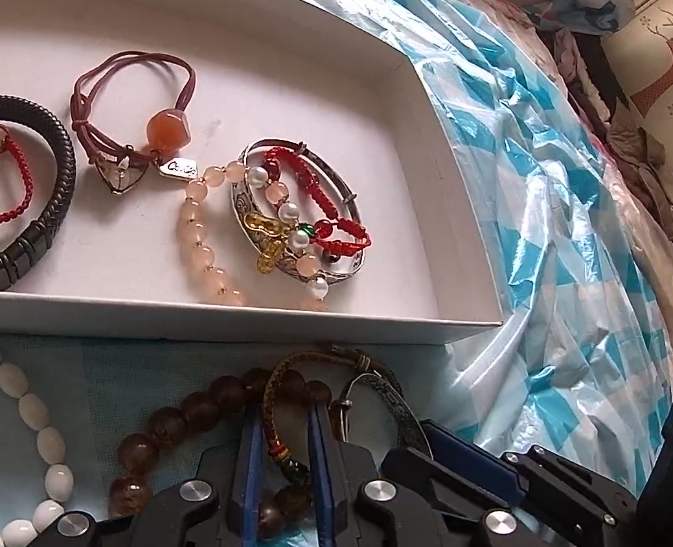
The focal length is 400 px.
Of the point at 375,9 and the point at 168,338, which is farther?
the point at 375,9

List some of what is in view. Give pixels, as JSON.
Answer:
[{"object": "brown woven cord bracelet", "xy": [280, 404]}]

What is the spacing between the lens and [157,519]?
0.199ft

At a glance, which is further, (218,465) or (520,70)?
(520,70)

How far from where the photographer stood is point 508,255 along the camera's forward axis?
0.244 metres

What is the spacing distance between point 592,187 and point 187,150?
1.729 ft

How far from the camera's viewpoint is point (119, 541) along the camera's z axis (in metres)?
0.057

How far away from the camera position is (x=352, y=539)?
0.212 ft

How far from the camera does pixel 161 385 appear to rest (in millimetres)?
102

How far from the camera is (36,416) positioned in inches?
2.95

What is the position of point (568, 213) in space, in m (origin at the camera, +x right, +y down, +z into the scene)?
(0.266, -0.073, 0.398)

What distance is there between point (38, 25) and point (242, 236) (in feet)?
0.476

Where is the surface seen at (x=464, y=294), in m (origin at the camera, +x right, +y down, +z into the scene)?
(0.064, 0.009, 0.194)

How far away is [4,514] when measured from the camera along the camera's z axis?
0.059 meters

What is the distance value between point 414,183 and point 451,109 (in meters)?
0.106

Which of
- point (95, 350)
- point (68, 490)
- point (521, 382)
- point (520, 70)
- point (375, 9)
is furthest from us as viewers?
point (520, 70)

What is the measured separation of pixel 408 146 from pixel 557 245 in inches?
8.01

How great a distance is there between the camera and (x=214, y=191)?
14.4cm
